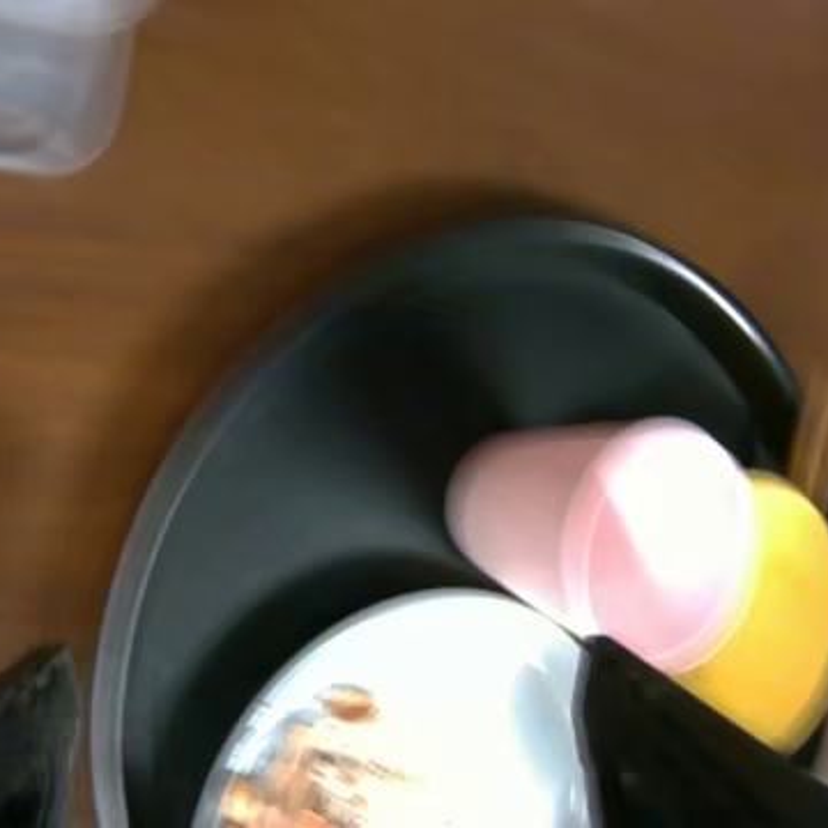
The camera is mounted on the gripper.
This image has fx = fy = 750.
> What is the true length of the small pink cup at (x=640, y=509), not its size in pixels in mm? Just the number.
107
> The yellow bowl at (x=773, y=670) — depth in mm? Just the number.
326
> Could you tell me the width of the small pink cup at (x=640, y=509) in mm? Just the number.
73
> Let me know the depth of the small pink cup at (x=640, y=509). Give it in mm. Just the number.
266
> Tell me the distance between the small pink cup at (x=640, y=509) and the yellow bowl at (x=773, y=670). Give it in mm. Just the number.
130
